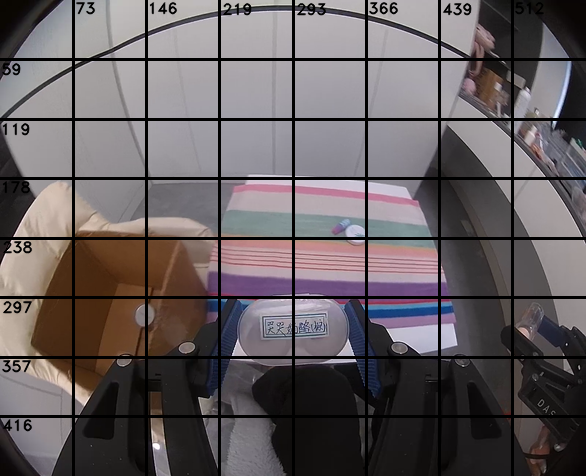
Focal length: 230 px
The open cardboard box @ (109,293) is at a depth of 44.4 cm.
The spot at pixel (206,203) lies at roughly 125.2 cm from the camera.
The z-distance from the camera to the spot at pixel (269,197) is 63.3 cm.
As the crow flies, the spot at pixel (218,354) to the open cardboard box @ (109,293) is 58.9 cm.
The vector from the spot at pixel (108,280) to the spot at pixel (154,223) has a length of 20.9 cm.
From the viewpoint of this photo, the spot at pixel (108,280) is 44.3 cm away.
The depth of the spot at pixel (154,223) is 47.0 cm.
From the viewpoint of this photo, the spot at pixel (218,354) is 7.7 cm away.
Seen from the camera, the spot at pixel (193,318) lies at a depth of 37.5 cm.
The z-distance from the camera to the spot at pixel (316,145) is 110.8 cm.
